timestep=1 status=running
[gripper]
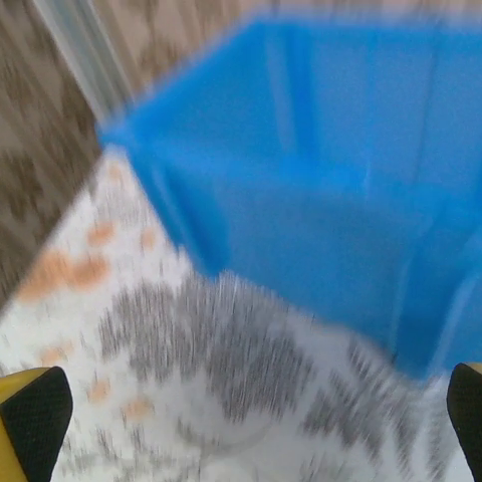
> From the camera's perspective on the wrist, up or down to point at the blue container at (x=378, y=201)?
Go up.
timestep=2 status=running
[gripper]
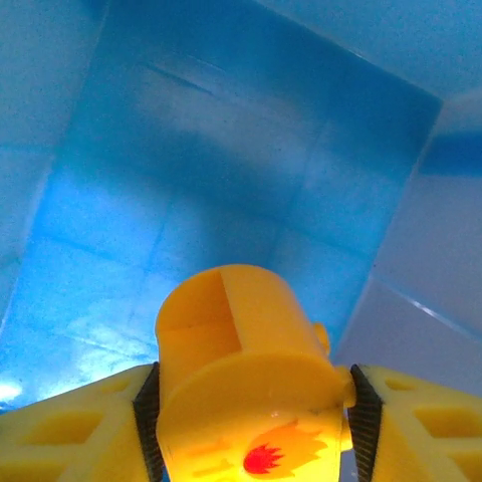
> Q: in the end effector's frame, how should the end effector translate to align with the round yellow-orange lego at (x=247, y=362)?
Move the gripper 0.1 inches left and 0.8 inches up.
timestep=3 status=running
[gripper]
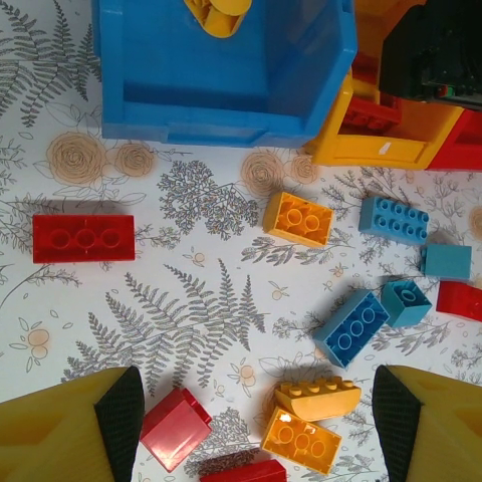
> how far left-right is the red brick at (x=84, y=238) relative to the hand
From here, 4.5 inches left.
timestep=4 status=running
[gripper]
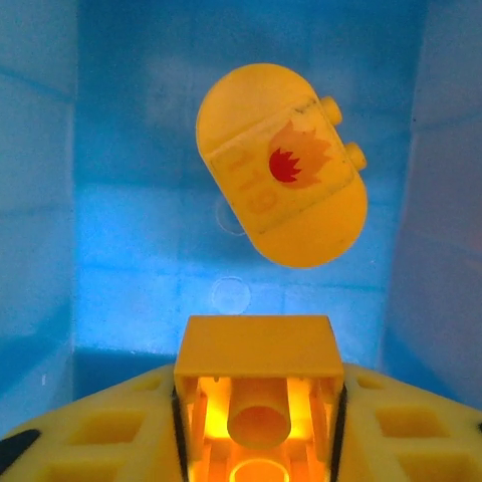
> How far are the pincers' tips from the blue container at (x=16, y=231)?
3.3 inches, roughly.
